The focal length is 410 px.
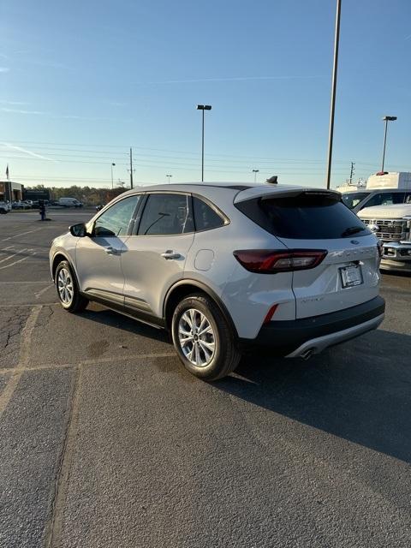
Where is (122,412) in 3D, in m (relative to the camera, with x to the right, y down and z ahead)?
(-0.63, 1.06, 3.18)

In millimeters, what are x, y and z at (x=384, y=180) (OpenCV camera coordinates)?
(5880, -3073, 13602)

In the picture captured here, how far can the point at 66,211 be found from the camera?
63.3 m

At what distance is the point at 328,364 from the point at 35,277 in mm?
6466

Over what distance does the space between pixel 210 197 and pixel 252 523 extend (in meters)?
2.54

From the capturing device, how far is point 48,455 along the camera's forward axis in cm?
265

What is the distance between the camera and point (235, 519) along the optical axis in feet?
7.01

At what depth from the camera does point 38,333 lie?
16.2ft

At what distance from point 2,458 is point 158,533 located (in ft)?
3.97

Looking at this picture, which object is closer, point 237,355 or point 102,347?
point 237,355

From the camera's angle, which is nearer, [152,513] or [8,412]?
[152,513]

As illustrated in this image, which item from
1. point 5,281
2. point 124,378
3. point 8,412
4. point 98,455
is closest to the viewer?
point 98,455

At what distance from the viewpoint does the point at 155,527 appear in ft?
6.85

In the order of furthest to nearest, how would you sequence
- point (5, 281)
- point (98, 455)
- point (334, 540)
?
point (5, 281) > point (98, 455) > point (334, 540)

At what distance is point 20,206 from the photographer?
73812 millimetres

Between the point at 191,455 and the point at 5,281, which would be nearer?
the point at 191,455

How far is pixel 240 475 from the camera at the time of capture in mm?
2477

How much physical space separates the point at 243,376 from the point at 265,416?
0.70m

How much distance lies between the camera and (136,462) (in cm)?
259

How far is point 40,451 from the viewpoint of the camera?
269 cm

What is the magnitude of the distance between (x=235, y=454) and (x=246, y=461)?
0.32ft

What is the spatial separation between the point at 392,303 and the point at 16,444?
560cm

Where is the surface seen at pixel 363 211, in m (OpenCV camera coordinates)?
(3.62, -1.42, 9.51)
